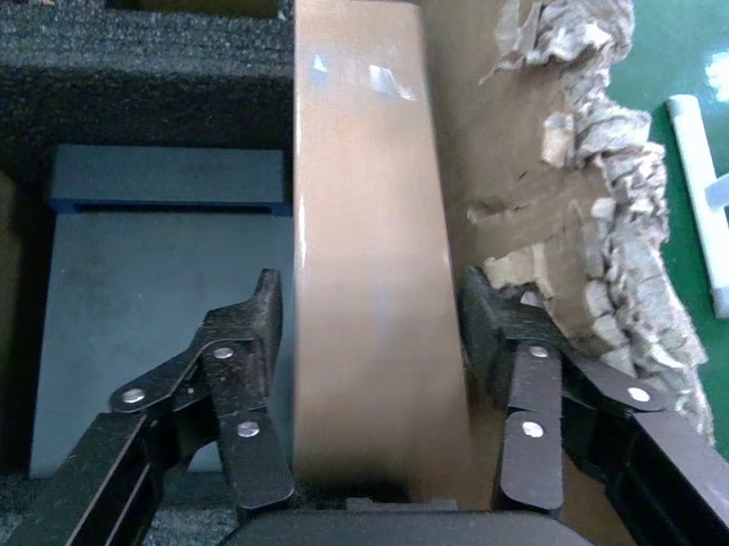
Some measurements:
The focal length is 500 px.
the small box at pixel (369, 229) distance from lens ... 5.9 inches
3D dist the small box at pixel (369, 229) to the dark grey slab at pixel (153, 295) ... 9.2 inches
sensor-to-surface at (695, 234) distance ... 41.7 inches
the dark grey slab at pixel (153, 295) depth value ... 13.0 inches
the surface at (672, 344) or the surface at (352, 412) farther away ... the surface at (352, 412)
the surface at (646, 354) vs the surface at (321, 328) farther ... the surface at (321, 328)
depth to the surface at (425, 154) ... 6.4 inches
